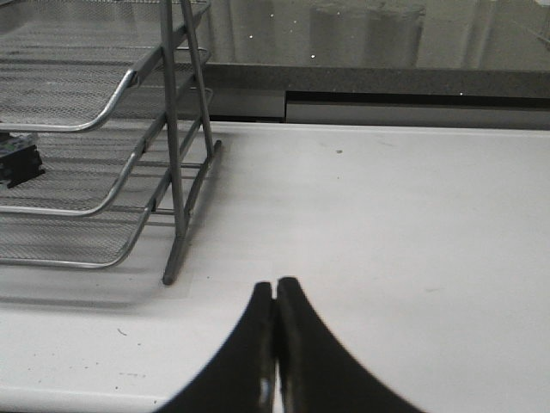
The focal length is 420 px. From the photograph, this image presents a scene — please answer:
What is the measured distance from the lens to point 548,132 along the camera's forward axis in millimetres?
662

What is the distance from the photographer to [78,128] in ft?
0.970

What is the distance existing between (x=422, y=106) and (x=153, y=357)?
0.536m

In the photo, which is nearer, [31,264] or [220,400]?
[220,400]

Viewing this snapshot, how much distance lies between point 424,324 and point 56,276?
334mm

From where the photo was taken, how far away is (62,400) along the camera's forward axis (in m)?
0.304

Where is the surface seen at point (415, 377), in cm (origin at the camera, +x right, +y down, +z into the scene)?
(10.7, 13.5, 31.8)

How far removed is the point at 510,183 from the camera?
539 millimetres

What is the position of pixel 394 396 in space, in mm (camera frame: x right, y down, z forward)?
(18, 29, 63)

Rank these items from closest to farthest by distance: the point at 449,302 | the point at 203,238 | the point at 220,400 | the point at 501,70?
1. the point at 220,400
2. the point at 449,302
3. the point at 203,238
4. the point at 501,70

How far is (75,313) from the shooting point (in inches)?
14.32

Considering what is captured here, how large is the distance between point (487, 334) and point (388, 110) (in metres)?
0.398

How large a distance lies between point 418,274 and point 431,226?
0.082 m

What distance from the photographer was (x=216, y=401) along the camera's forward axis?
0.062 m

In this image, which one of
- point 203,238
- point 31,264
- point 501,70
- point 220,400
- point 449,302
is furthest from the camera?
point 501,70

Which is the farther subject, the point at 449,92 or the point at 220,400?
the point at 449,92

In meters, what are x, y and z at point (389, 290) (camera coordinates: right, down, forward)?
(0.107, 0.086, 0.388)

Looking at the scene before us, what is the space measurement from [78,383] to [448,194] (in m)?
0.435

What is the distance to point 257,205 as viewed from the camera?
0.498 m

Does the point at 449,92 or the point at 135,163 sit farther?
the point at 449,92

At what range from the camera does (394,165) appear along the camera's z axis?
22.64 inches

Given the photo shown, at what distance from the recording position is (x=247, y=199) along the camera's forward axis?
0.508 metres

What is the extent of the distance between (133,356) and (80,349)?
44 mm
